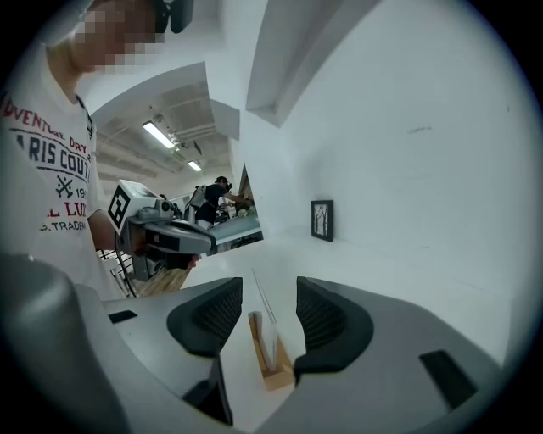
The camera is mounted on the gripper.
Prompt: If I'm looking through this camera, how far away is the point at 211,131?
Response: 261.7 centimetres

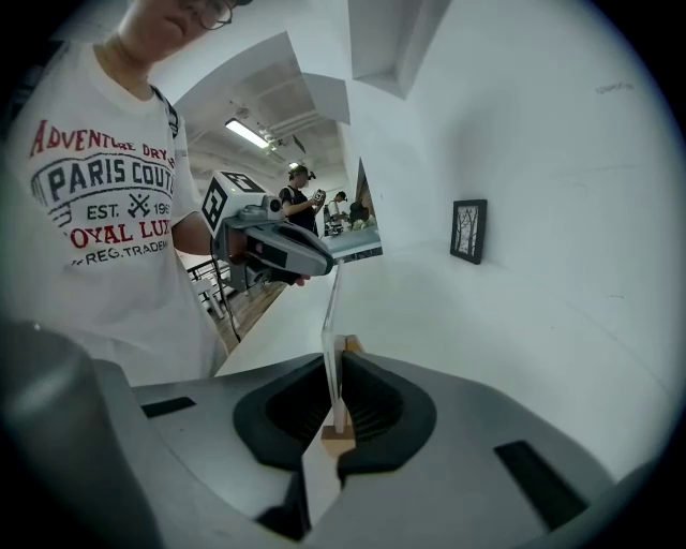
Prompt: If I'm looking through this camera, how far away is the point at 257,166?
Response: 354.3 centimetres

